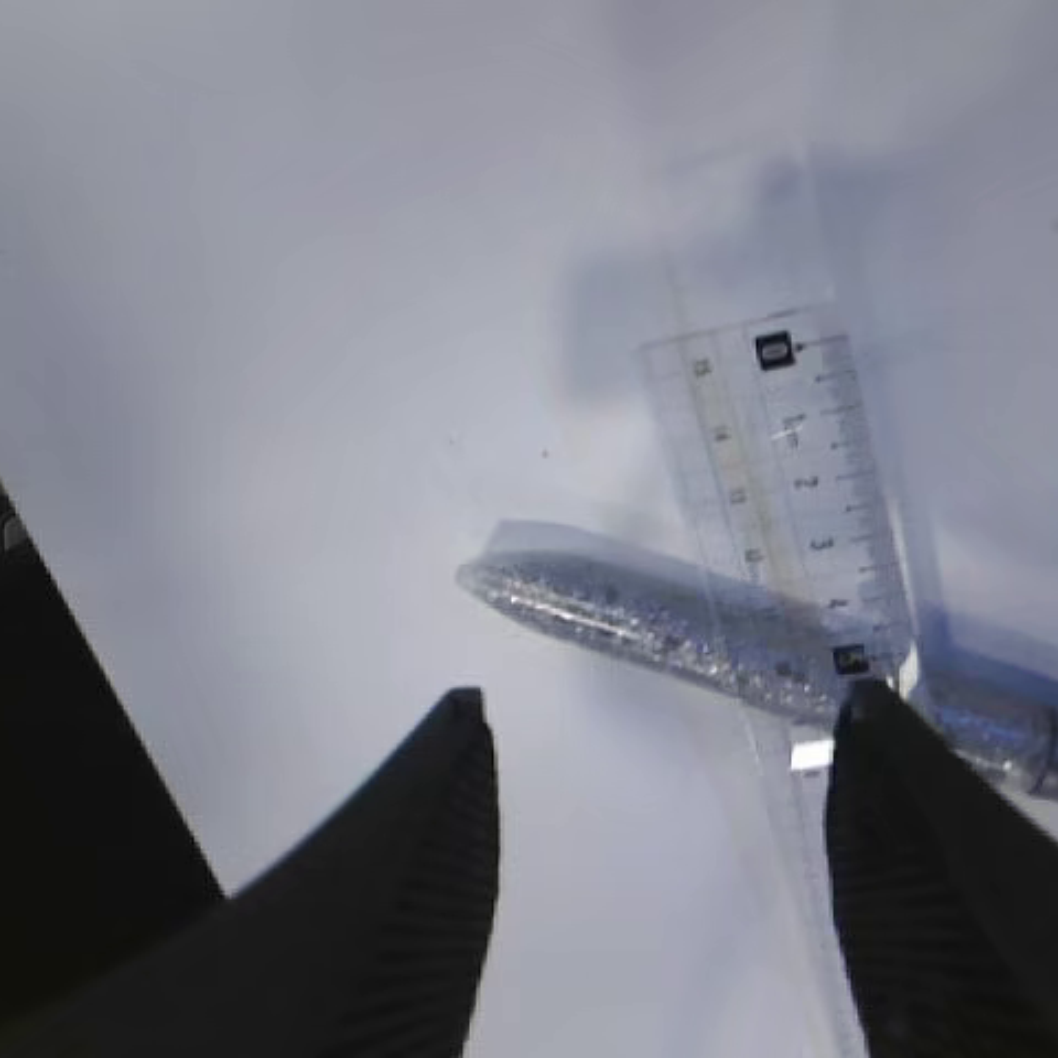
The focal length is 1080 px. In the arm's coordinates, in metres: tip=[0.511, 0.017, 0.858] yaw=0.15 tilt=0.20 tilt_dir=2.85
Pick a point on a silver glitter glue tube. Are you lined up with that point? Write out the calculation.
Silver glitter glue tube: at (684, 622)
Spot straight below the gripper: (717, 513)
Gap right in the image ≈ -0.005 m
Gap up in the image ≈ -0.018 m
Image right, in the arm's axes = (cos(yaw), sin(yaw)) = (cos(0.15), sin(0.15)) = (0.989, 0.149)
Image up, in the arm's axes = (-sin(yaw), cos(yaw)) = (-0.149, 0.989)
Move = gap right · image right + gap up · image up = -0.005 · (0.989, 0.149) + (-0.018) · (-0.149, 0.989) = (-0.002, -0.019) m
New position = tip + move = (0.511, 0.017) + (-0.002, -0.019) = (0.509, -0.002) m
Distance to move = √((-0.002)² + (-0.019)²) = 0.019 m
Lined up (within 0.02 m)? 0.019 < 0.02, so yes
